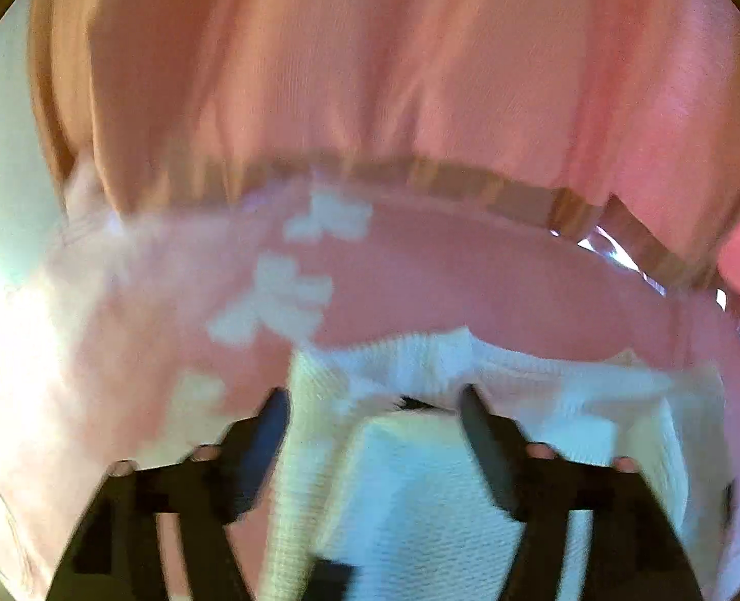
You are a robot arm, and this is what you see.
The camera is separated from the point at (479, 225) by 367 millimetres.
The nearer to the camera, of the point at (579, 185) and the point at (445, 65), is the point at (445, 65).
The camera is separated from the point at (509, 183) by 357 millimetres.
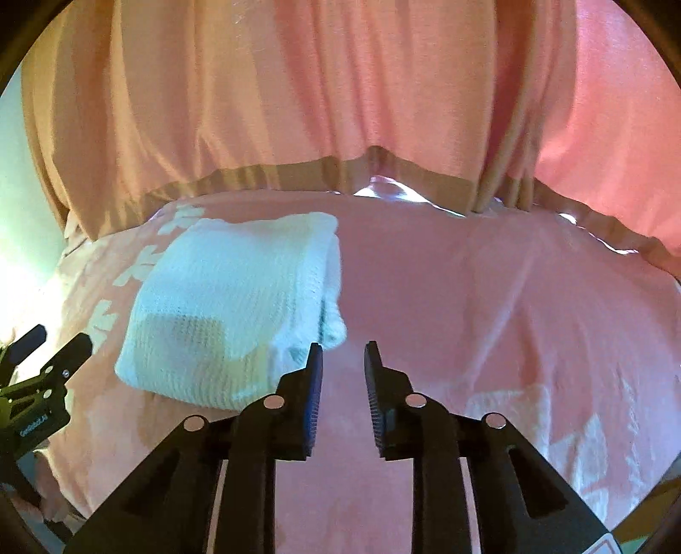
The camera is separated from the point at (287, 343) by 185 millimetres.
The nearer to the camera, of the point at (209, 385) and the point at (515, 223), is the point at (209, 385).
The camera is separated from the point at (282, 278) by 230 millimetres.
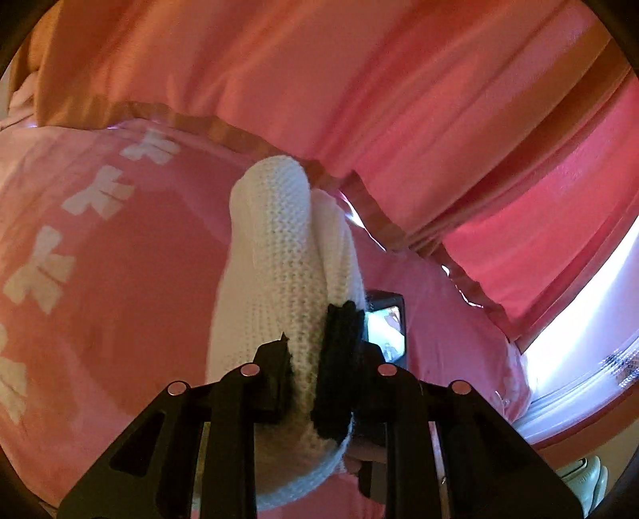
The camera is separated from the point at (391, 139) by 405 millimetres.
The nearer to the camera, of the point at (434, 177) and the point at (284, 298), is the point at (284, 298).
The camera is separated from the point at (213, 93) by 311 millimetres.
